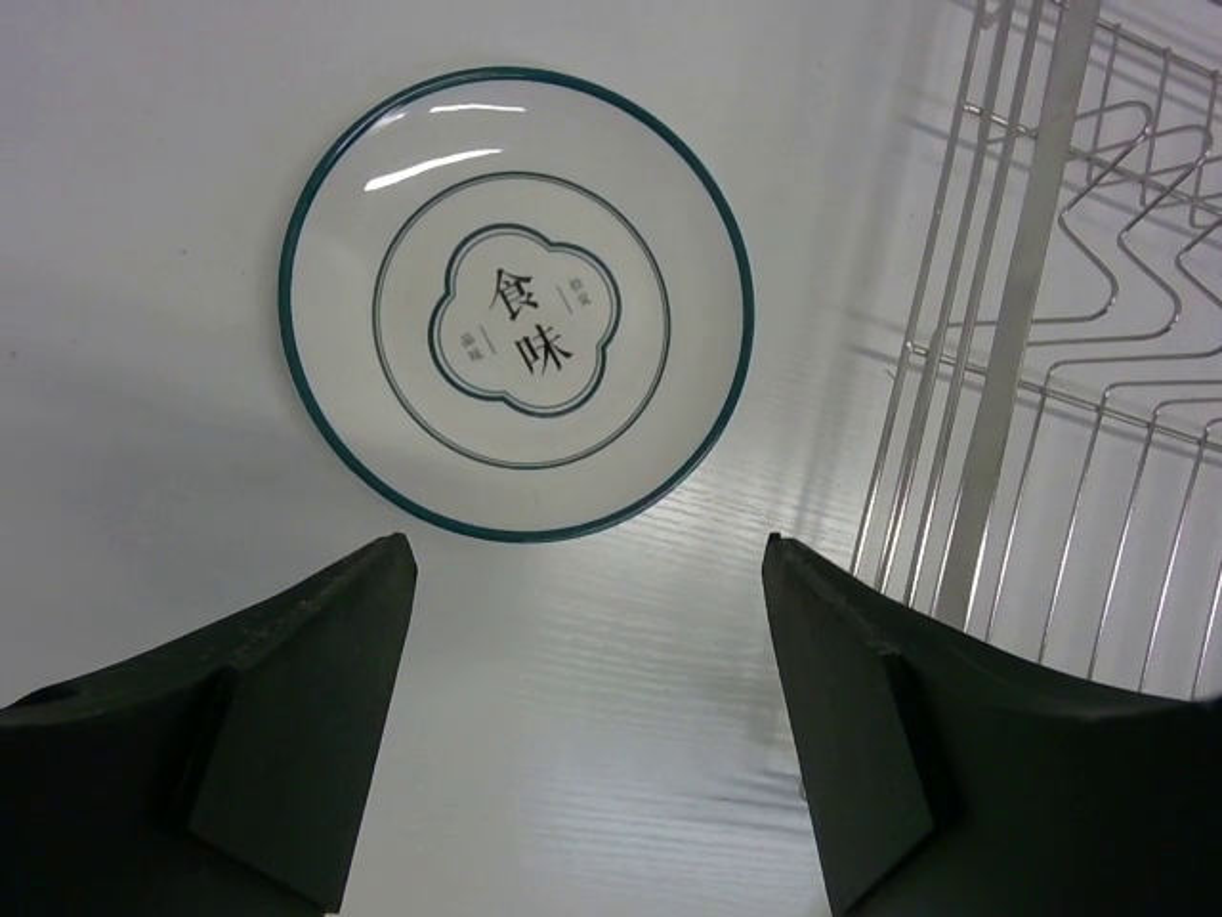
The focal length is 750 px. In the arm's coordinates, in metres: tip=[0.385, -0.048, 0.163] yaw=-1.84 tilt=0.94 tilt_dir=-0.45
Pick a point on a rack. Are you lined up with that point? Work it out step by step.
Rack: at (1045, 495)
Spot straight below the gripper: (507, 525)
Offset right in the picture ≈ 0.257 m
Offset up in the picture ≈ 0.009 m
Picture right, in the arm's axes = (cos(yaw), sin(yaw)) = (cos(-1.84), sin(-1.84)) = (-0.266, -0.964)
Picture up, in the arm's axes = (-sin(yaw), cos(yaw)) = (0.964, -0.266)
Move = offset right × picture right + offset up × picture up = 0.257 × (-0.266, -0.964) + 0.009 × (0.964, -0.266) = (-0.060, -0.250) m
Target = tip + move = (0.385, -0.048) + (-0.060, -0.250) = (0.325, -0.298) m
Length of the move = √((-0.060)² + (-0.250)²) = 0.257 m
Lined up (within 0.02 m)? 0.257 ≥ 0.02, so no
